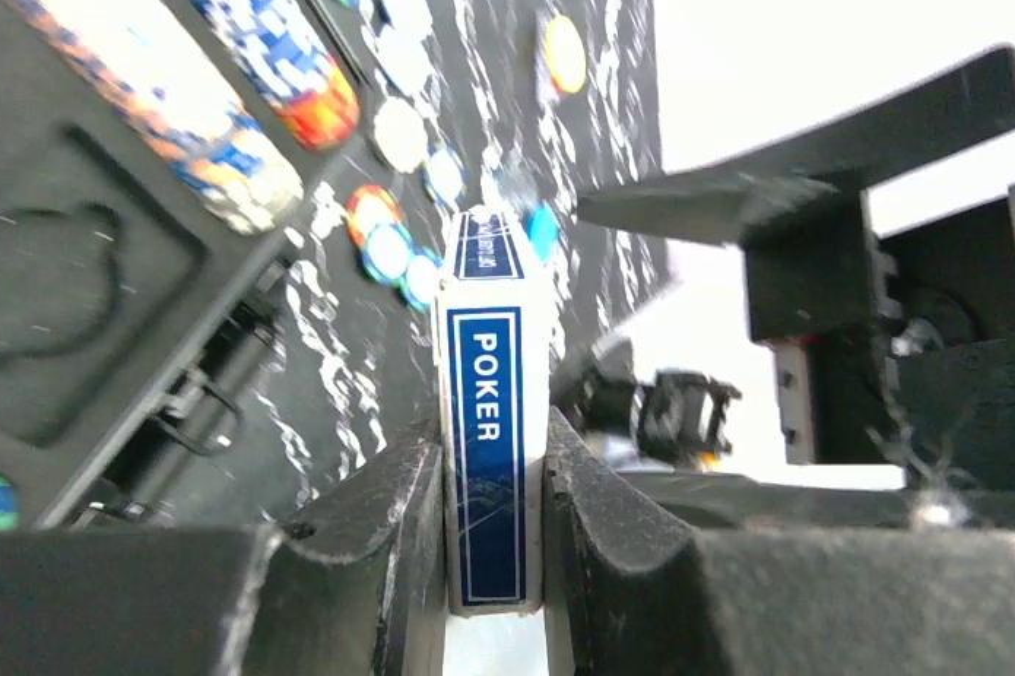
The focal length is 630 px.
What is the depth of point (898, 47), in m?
0.617
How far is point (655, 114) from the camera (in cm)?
71.2
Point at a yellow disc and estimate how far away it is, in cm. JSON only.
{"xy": [560, 47], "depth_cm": 50.8}
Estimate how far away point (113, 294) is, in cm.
23.6
